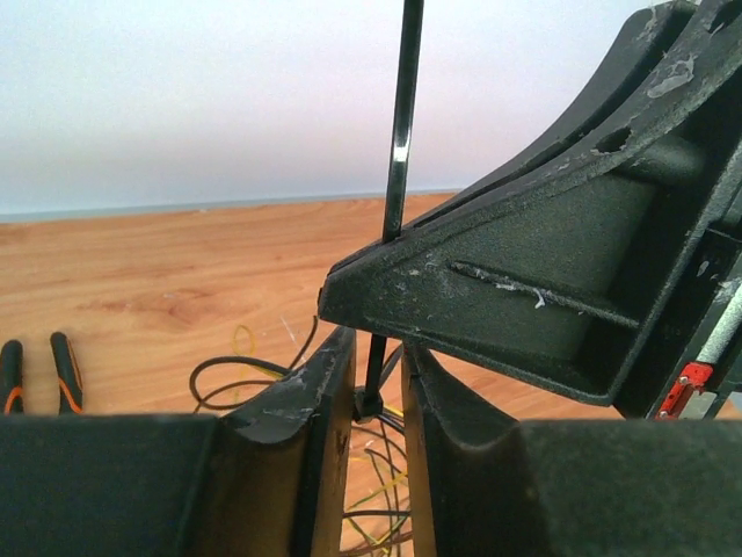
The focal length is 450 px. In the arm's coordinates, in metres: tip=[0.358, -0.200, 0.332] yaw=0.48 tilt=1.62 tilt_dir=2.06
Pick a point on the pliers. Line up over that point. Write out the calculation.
Pliers: at (12, 356)
Going straight down, the gripper lands at: (375, 339)
Error right in the picture: about -0.265 m
Error up in the picture: about 0.126 m (as if seen from straight overhead; perspective puts the point's pixel below the landing spot)
Picture right, in the arm's axes = (cos(yaw), sin(yaw)) = (cos(0.48), sin(0.48)) = (0.887, 0.462)
Picture up, in the arm's axes = (-sin(yaw), cos(yaw)) = (-0.462, 0.887)
Move = error right * picture right + error up * picture up = -0.265 * (0.887, 0.462) + 0.126 * (-0.462, 0.887) = (-0.293, -0.011) m
New position = tip + move = (0.358, -0.200) + (-0.293, -0.011) = (0.065, -0.211) m
Length of the move = sqrt((-0.293)^2 + (-0.011)^2) = 0.293 m
Lined up to begin with (within 0.02 m)? 0.293 >= 0.02, so no
